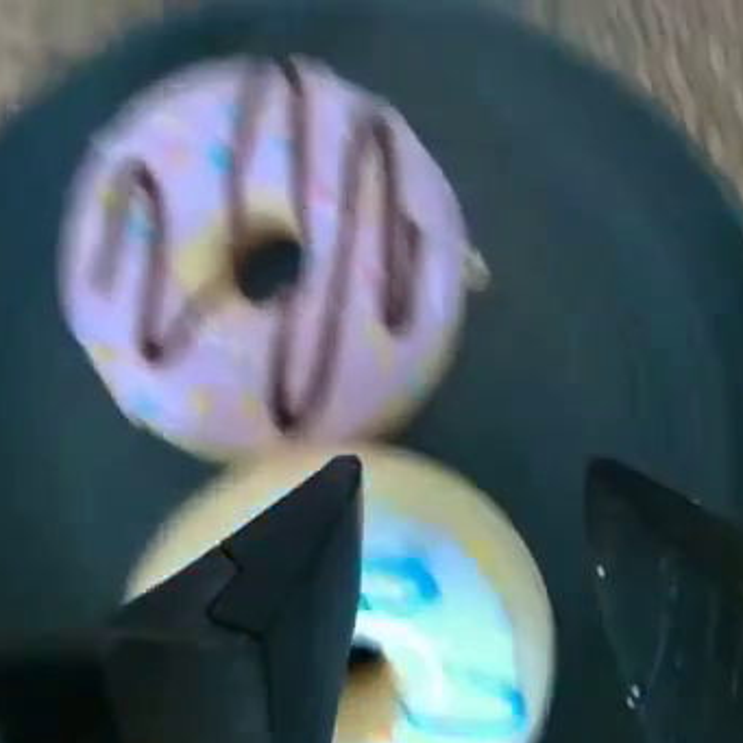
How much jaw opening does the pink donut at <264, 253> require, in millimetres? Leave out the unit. 79
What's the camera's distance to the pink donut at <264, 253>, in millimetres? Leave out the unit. 138
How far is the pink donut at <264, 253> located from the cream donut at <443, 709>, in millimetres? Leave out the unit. 92
